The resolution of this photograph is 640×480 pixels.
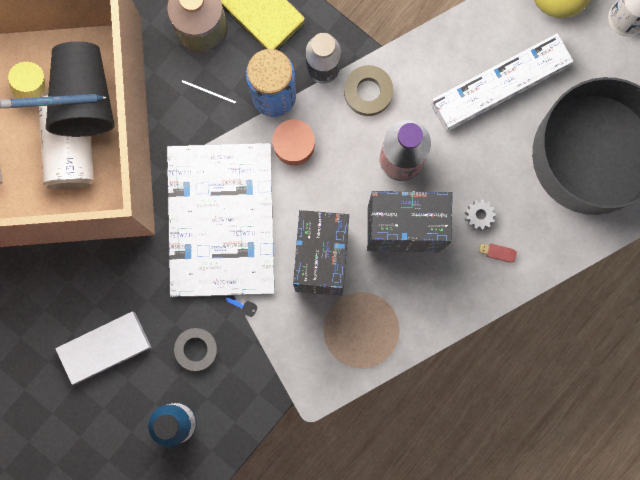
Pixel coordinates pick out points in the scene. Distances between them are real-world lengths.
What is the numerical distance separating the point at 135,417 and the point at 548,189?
62.7 centimetres

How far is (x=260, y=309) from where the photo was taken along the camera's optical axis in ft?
5.78

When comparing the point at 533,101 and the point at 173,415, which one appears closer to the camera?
the point at 173,415

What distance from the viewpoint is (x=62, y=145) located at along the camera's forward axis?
5.627 ft

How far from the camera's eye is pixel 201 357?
1.76 meters

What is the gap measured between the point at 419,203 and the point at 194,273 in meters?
0.33

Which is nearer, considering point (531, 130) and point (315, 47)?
point (315, 47)

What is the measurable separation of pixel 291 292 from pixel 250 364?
0.11 m

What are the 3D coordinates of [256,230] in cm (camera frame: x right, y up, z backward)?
(-8.5, 1.3, -175.9)

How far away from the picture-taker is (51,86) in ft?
5.47

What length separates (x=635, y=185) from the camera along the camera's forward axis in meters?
1.77

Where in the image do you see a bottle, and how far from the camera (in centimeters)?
(404, 150), 162.0 centimeters

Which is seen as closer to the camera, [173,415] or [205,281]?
[173,415]

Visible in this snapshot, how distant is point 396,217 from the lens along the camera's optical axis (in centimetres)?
162.2

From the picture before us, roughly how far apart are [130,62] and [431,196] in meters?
0.41

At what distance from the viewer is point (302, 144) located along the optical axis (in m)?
1.75

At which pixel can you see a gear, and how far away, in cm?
[484, 210], 175.3 cm

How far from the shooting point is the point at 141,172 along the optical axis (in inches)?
66.07

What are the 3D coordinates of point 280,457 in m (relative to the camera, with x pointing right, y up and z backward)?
(-0.071, -0.391, -2.370)
